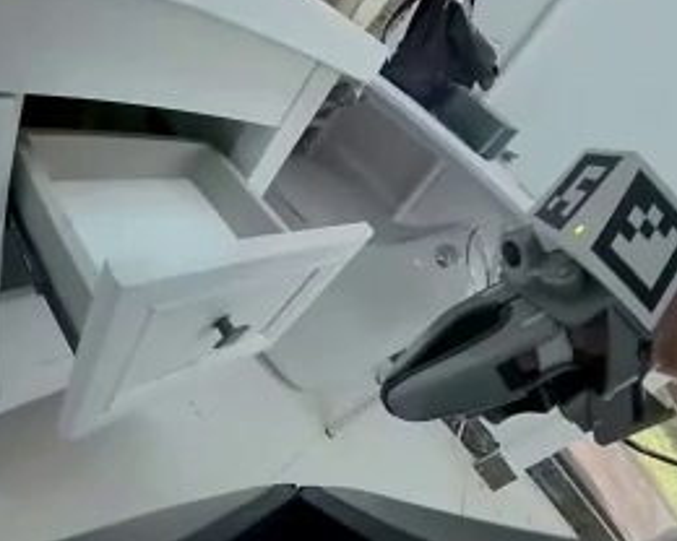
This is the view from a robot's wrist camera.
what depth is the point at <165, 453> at Around 73.2 centimetres.
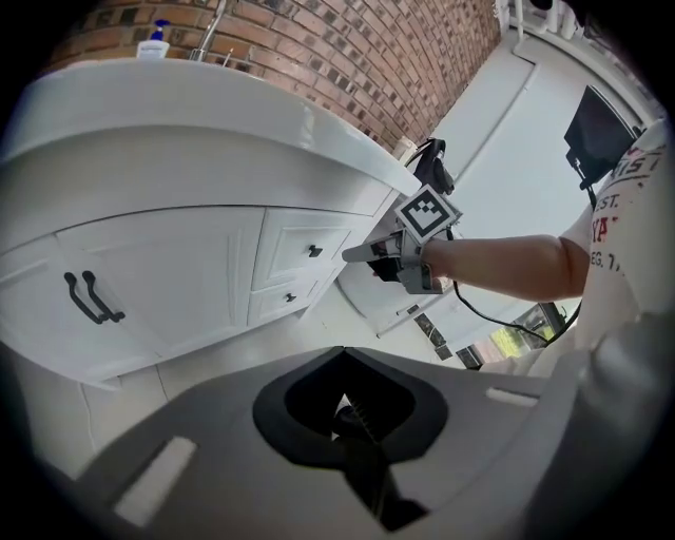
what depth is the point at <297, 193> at Around 25.2 centimetres.
